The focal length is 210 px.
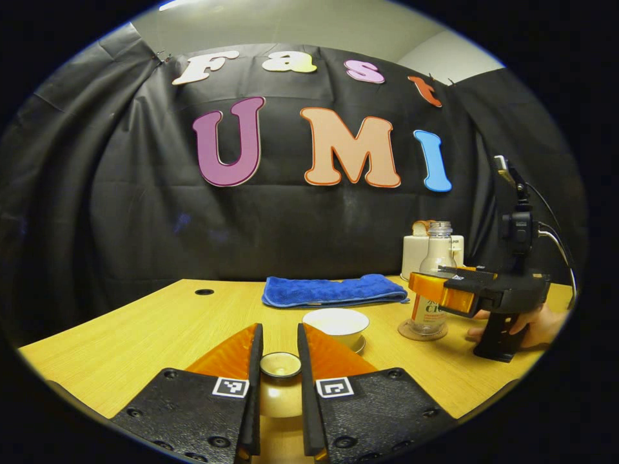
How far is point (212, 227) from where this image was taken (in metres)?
0.588

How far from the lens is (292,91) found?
57.1 centimetres

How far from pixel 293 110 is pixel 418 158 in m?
0.480

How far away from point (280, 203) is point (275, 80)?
54.0 cm

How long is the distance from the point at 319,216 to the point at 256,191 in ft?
0.670

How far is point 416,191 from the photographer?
0.653 metres

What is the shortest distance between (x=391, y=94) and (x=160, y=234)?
105.9 centimetres

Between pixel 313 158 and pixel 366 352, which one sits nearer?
pixel 366 352

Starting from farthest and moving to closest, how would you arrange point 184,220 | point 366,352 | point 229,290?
point 184,220 > point 229,290 > point 366,352

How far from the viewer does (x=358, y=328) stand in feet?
0.703

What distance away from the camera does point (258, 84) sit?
55.1 cm

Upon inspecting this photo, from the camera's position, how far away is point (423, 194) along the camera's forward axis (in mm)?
657

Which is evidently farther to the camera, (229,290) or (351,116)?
(351,116)

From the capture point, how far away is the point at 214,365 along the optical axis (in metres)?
0.070

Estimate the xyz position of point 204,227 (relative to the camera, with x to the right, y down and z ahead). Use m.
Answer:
(-0.323, -0.016, 0.584)

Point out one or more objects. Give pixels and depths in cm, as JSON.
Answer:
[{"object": "teacup lid", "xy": [281, 365], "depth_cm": 8.5}, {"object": "wooden table", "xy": [158, 328], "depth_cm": 23.6}, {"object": "uncovered white teacup", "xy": [336, 322], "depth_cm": 23.7}]

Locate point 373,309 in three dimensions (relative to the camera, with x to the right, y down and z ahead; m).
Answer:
(0.137, 0.181, 0.397)

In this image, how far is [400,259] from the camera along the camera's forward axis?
671mm
